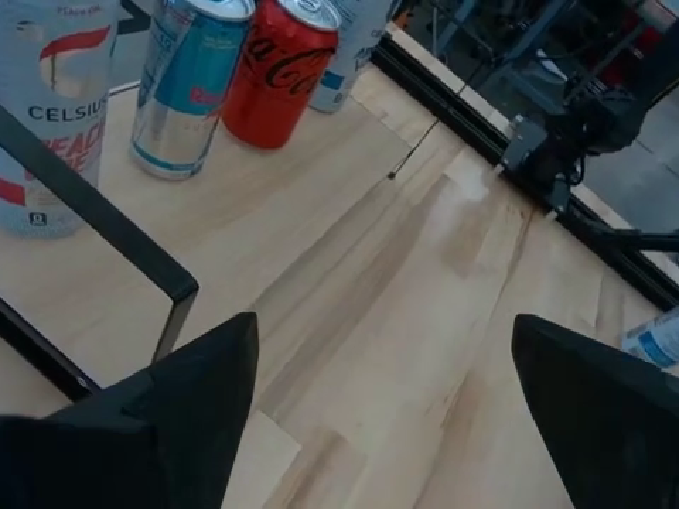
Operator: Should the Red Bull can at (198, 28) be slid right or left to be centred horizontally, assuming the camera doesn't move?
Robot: Right
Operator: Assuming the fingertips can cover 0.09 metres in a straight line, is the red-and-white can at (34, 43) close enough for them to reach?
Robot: No
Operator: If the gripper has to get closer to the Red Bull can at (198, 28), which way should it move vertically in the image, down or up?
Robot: Up
